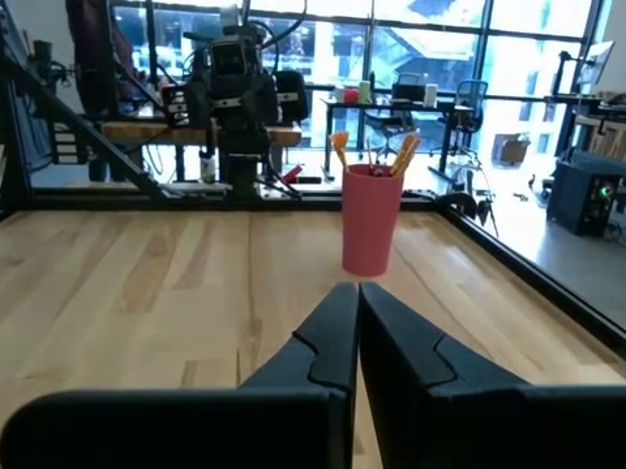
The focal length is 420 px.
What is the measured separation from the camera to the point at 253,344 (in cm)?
39.4

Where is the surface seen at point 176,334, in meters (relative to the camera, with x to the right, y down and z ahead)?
(-0.129, 0.094, 0.405)

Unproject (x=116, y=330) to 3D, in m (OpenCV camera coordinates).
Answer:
(-0.185, 0.091, 0.406)

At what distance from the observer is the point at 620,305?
7.394 feet

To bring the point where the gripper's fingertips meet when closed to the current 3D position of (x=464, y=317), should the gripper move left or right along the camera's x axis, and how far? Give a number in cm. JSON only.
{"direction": "right", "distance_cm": 15.0}

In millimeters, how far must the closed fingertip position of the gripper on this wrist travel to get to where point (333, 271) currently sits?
439

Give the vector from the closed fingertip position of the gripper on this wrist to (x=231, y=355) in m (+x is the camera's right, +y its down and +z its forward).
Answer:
(-0.086, 0.089, 0.270)

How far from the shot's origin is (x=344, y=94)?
4434 millimetres

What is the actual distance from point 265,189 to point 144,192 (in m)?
0.210

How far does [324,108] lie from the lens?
4718mm

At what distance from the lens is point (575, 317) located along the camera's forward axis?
45.3 centimetres

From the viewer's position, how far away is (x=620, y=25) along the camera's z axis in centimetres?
405.3

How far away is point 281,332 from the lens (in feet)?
1.358

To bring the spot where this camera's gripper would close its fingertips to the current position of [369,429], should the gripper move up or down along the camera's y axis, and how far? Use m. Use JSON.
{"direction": "down", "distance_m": 0.123}

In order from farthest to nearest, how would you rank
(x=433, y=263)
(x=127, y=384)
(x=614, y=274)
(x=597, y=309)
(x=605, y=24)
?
(x=605, y=24) → (x=614, y=274) → (x=433, y=263) → (x=597, y=309) → (x=127, y=384)

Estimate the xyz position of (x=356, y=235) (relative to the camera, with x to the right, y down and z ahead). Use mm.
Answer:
(54, 1, 519)

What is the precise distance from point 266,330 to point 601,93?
14.769 ft

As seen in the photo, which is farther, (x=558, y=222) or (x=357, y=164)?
(x=558, y=222)

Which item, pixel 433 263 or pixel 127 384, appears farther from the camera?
pixel 433 263

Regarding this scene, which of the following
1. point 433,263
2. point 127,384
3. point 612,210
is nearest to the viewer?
point 127,384

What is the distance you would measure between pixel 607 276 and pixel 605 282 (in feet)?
0.357

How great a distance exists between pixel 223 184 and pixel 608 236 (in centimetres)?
356.1

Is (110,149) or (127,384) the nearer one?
(127,384)

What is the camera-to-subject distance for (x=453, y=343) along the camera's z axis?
0.239 feet

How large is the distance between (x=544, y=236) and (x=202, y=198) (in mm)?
3240

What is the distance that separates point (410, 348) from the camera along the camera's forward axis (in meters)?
0.071

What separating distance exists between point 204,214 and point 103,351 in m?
0.379
